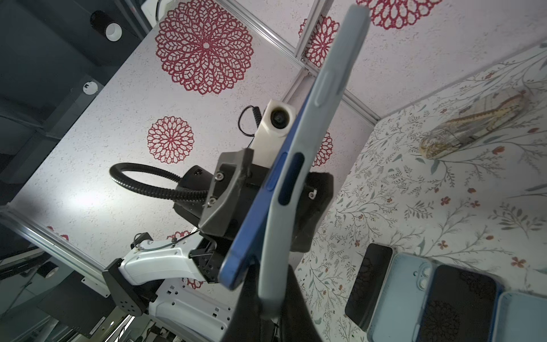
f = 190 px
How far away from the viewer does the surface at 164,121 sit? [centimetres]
72.5
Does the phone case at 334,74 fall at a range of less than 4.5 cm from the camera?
nope
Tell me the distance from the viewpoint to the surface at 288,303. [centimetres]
6.8
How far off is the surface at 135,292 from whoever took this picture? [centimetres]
37.5
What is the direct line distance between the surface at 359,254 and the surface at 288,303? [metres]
0.454
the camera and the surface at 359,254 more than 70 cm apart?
nope
